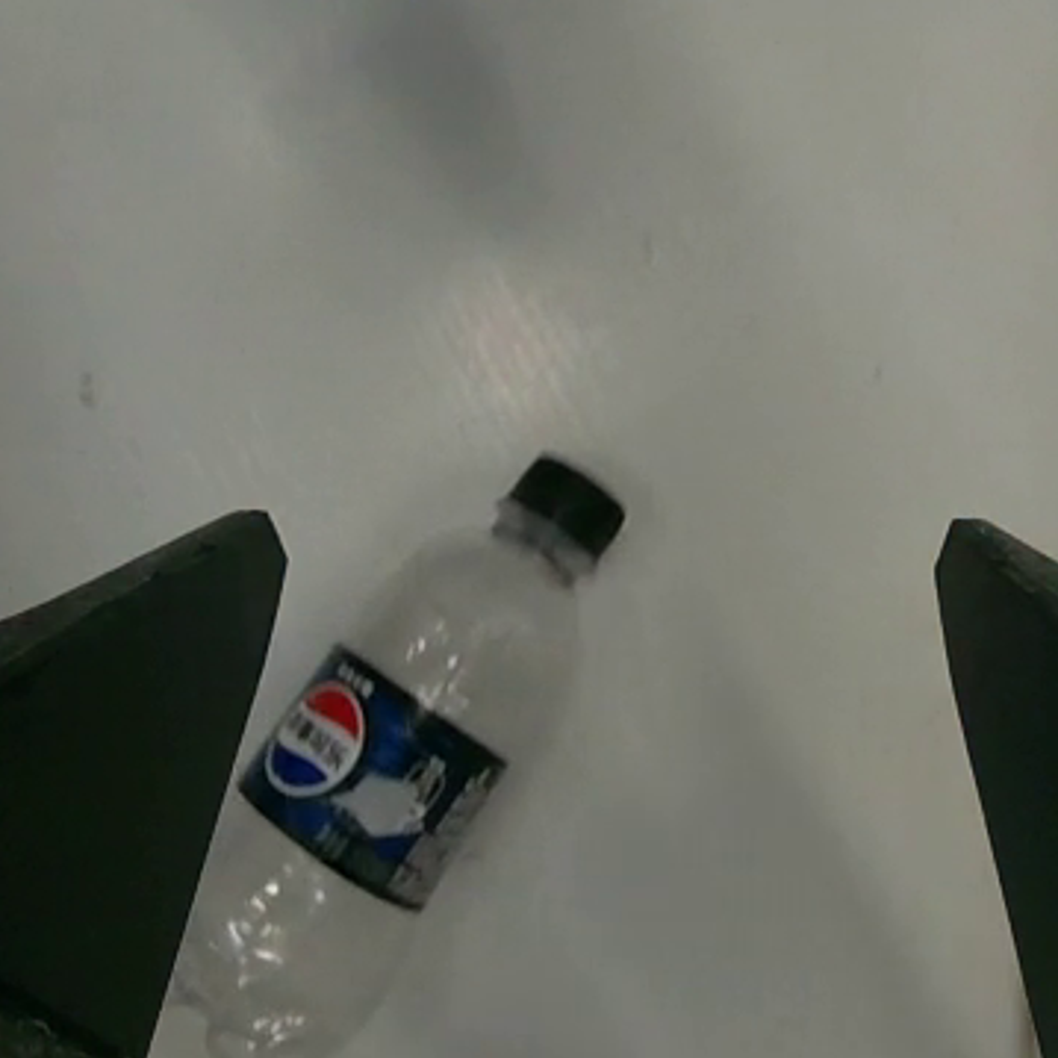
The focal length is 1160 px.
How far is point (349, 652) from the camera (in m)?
0.28
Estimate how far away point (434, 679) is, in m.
0.27
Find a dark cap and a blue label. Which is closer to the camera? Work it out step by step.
Dark cap: pixel (558, 493), depth ≈ 29.9 cm
Blue label: pixel (363, 773), depth ≈ 25.9 cm
Comparison: 25.9 < 29.9
Answer: blue label
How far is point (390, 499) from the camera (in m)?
0.32
